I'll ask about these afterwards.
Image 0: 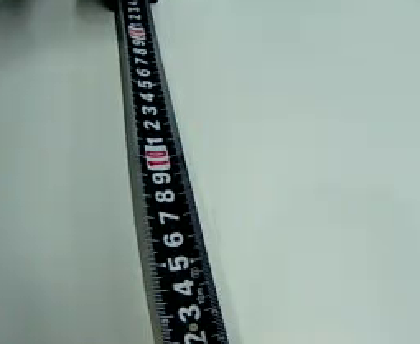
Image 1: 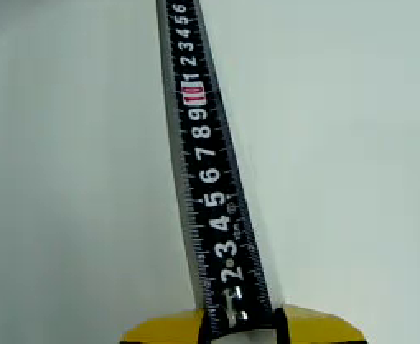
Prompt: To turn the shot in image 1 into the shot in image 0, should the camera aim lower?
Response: no

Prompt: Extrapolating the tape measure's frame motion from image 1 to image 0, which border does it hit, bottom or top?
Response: bottom

